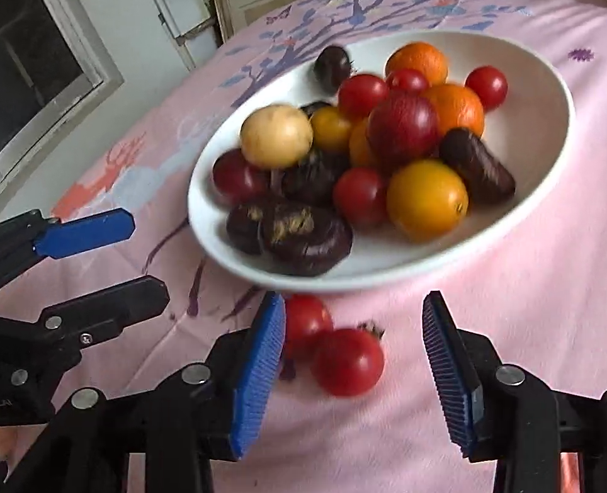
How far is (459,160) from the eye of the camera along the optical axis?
16.5 cm

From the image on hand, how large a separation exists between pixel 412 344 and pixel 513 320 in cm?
4.6

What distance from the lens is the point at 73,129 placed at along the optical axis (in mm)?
1124

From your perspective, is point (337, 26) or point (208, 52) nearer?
point (337, 26)

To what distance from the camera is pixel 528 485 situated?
0.05 m

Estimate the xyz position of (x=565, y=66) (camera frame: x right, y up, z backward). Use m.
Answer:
(0.210, 0.143, -0.236)

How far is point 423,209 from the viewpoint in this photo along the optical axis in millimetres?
167

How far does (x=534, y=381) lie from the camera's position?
7.2 centimetres

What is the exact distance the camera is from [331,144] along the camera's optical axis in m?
0.23

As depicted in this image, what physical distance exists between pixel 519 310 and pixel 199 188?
210mm

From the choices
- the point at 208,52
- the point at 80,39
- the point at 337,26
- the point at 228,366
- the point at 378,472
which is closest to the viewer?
the point at 228,366

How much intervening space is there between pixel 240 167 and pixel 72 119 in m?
1.27

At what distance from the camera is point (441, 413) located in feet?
0.45

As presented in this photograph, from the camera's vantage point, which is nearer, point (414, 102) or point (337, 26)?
point (414, 102)

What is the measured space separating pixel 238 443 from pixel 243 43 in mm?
659

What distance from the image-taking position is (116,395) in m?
0.21

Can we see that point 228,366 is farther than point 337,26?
No

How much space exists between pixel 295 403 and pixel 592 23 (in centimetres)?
42.7

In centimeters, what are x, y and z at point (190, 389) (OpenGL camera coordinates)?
(-2.6, -3.2, -8.0)

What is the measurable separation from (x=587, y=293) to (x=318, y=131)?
17.7 centimetres

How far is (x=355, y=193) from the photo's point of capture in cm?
19.3

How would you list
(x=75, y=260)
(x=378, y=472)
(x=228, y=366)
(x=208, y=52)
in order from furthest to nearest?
1. (x=208, y=52)
2. (x=75, y=260)
3. (x=378, y=472)
4. (x=228, y=366)

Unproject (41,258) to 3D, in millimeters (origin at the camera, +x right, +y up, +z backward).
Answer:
(-150, -11, -184)
